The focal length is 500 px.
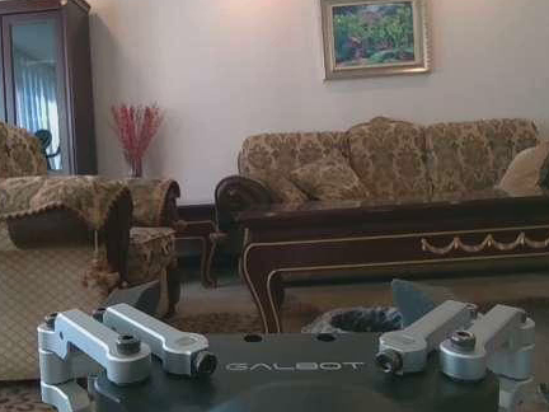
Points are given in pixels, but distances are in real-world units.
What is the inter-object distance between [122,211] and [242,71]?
2453 millimetres

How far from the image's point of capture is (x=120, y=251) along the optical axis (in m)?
1.639

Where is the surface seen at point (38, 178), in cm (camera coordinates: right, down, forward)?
(-71.1, -8.2, 148.0)

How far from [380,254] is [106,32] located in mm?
3055

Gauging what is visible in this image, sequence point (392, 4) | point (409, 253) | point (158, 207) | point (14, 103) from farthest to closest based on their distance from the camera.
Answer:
point (392, 4)
point (14, 103)
point (158, 207)
point (409, 253)

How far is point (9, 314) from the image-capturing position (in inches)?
61.07

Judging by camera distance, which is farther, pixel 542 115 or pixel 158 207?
pixel 542 115

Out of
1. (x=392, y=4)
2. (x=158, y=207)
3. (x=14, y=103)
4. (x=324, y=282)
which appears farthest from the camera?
(x=392, y=4)

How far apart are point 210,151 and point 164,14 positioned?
113.0 centimetres

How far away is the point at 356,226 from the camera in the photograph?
172.8cm

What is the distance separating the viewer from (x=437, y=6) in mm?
3746

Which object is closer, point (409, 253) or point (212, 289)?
point (409, 253)

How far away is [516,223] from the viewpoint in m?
1.722

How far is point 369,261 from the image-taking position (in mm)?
1735

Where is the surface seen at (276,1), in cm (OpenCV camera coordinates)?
(1.7, -156.3, 376.2)

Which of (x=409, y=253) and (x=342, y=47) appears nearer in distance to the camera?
(x=409, y=253)

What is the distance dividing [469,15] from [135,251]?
126.17 inches

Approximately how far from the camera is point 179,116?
3.809m

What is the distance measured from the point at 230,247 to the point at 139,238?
121.6cm

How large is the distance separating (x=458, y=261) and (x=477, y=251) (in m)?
0.072

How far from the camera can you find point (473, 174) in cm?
342.1

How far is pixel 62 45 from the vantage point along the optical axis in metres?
3.386

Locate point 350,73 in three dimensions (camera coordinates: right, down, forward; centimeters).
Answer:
(57.3, -100.5, 377.3)
